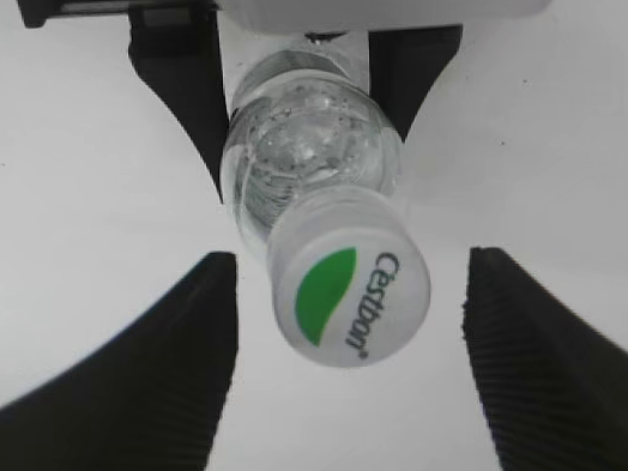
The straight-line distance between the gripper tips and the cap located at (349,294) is 0.4 inches.
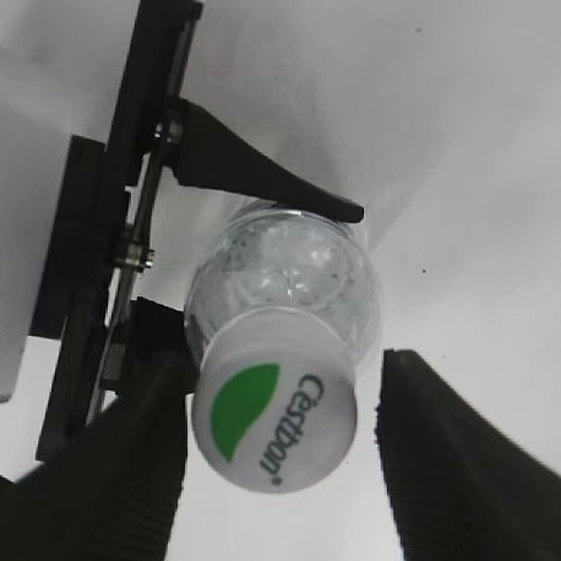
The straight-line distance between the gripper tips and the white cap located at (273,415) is 0.4 inches.
